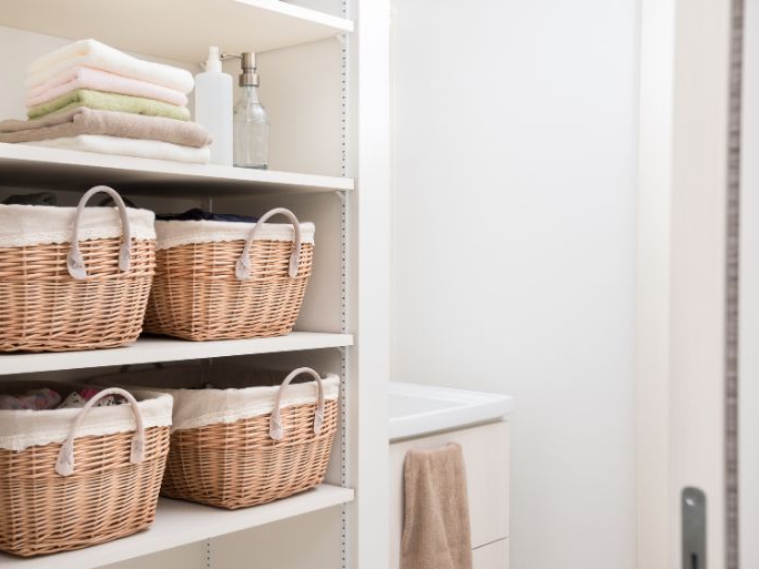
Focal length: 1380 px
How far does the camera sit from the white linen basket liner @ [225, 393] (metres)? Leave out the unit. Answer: 2.147
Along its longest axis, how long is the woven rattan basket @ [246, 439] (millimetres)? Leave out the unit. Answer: 386
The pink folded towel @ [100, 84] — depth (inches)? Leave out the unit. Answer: 78.3
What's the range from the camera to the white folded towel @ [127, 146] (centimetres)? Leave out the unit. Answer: 199.6
